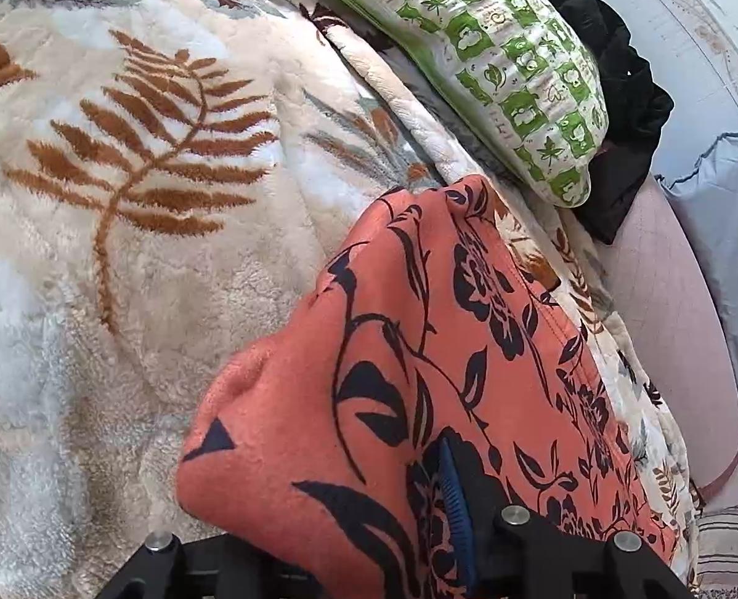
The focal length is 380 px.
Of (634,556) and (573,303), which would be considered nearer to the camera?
(634,556)

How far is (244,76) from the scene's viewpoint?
0.195 meters

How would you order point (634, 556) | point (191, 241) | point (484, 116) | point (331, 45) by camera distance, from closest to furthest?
point (634, 556) < point (191, 241) < point (331, 45) < point (484, 116)

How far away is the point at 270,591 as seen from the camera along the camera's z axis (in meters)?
0.055

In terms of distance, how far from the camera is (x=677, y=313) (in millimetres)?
448

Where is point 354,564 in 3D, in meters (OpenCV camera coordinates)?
(-0.004, 0.052, 0.061)

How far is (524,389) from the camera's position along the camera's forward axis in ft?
0.559

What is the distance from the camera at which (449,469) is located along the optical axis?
0.305 feet

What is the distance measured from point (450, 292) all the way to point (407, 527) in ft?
0.330

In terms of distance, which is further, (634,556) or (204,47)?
(204,47)

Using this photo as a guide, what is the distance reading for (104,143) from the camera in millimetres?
115

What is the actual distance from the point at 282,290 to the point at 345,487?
88 mm

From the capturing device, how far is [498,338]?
17.0cm

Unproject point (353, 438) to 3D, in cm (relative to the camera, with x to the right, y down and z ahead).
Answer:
(-0.4, 3.0, 7.8)

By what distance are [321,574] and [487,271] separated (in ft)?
0.544

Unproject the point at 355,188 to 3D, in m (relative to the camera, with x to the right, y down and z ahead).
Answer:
(-0.008, -0.063, 0.209)

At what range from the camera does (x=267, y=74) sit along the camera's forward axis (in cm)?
21.0

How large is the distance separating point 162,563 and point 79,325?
0.064 meters

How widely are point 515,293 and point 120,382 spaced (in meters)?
0.196

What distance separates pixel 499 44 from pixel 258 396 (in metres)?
0.375

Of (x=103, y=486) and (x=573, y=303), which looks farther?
(x=573, y=303)

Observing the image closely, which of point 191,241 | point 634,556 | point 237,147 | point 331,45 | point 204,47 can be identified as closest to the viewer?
point 634,556

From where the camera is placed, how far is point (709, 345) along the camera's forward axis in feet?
1.488
